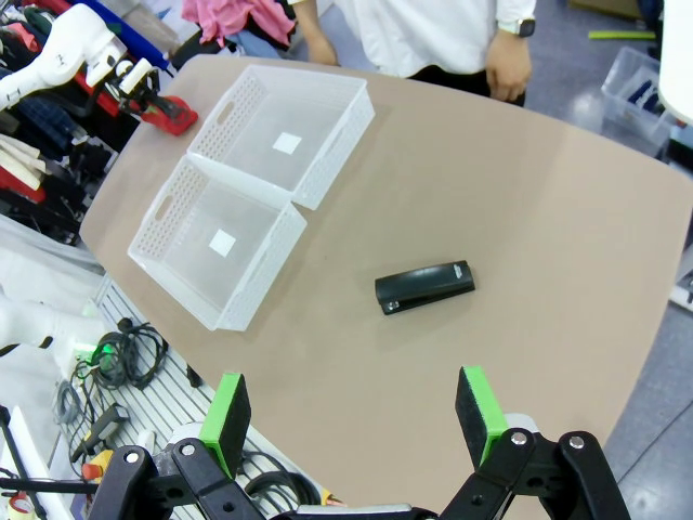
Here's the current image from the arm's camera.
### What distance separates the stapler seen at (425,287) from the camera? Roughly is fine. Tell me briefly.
Around 18in.

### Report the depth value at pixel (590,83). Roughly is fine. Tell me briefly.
Estimated at 56in.

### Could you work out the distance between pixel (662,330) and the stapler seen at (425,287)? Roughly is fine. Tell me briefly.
Close to 46in.

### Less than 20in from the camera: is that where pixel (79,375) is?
No.

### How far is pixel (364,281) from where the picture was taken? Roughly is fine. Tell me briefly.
About 21in.

